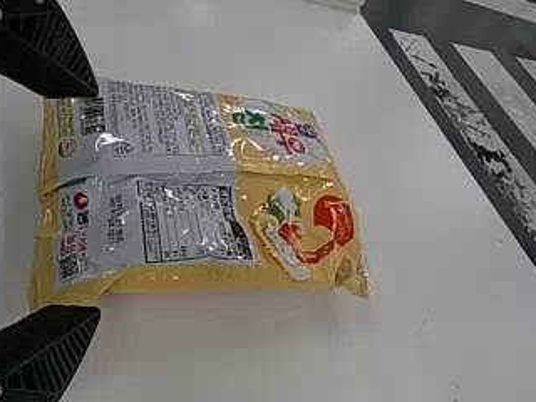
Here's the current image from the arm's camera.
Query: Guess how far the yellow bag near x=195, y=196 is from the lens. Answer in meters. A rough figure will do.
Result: Approx. 0.23 meters.
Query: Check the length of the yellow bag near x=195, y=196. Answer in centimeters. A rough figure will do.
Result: Approx. 21 centimeters.
